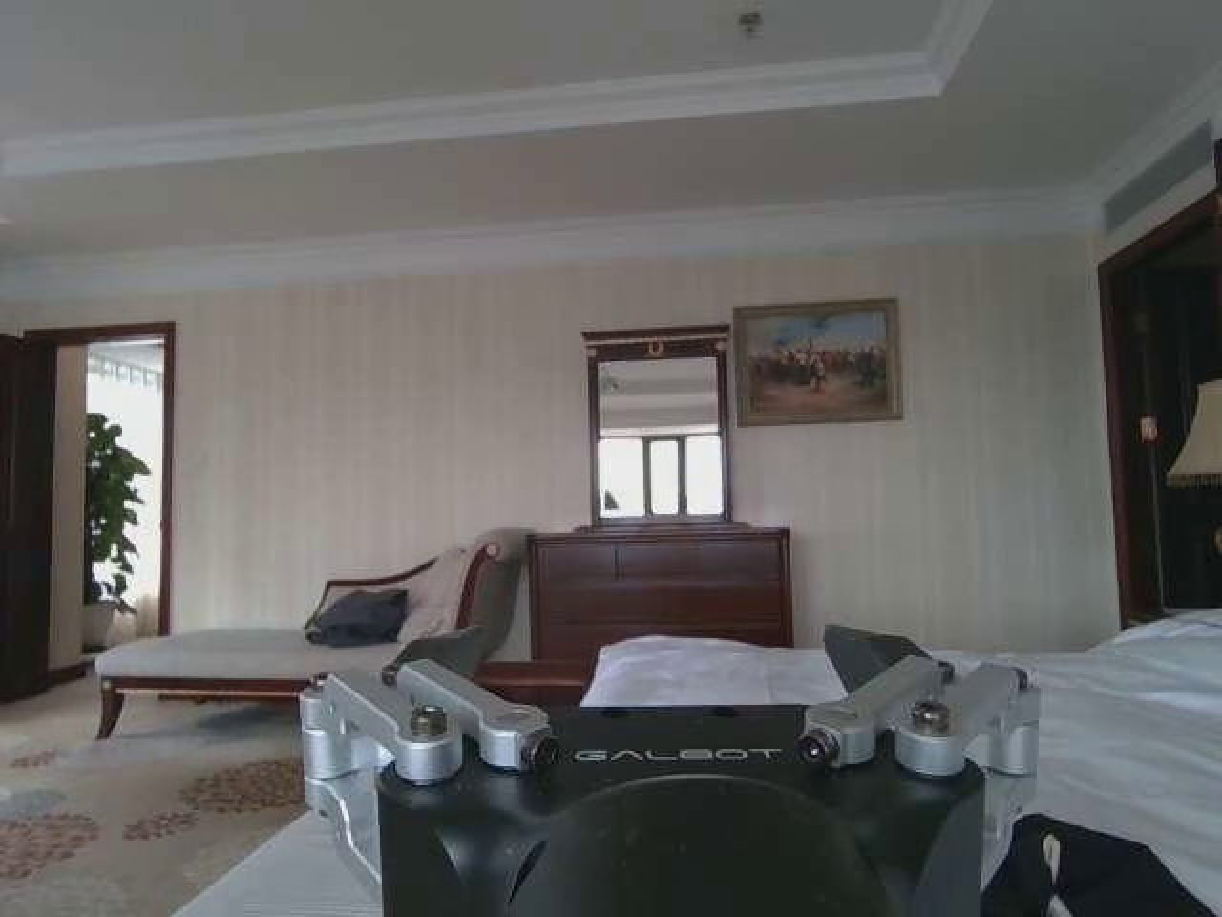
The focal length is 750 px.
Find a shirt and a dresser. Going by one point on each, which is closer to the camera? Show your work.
Shirt: at (1079, 870), depth ~ 56.5 cm
Dresser: at (661, 591), depth ~ 331.4 cm
Comparison: 56.5 < 331.4
Closer: shirt
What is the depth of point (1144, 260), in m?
3.252
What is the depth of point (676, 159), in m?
3.266
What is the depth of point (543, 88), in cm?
292.4
